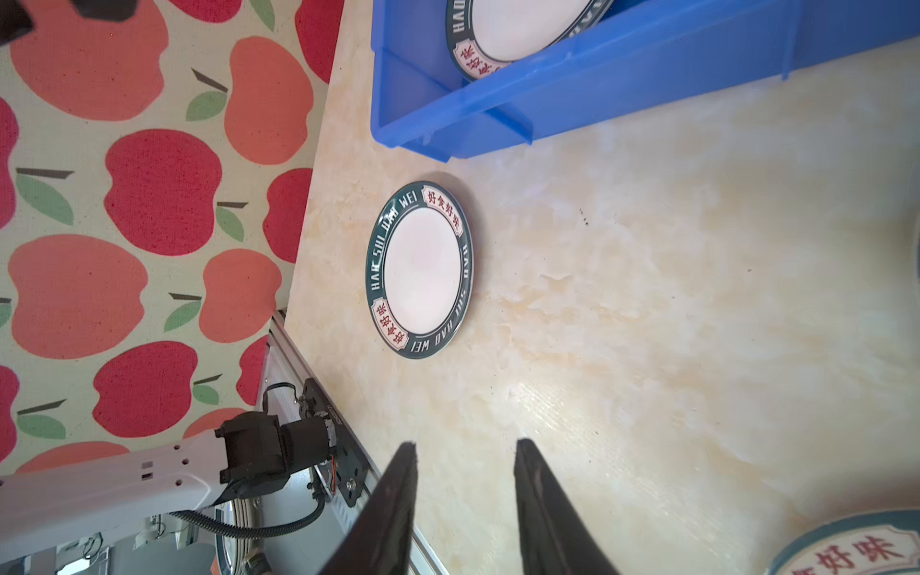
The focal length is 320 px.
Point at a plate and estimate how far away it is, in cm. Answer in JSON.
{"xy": [419, 246], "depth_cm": 36.4}
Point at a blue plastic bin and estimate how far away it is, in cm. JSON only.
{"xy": [528, 106], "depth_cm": 21.6}
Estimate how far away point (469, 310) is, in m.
0.318
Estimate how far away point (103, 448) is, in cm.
56.6
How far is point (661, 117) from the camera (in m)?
0.213
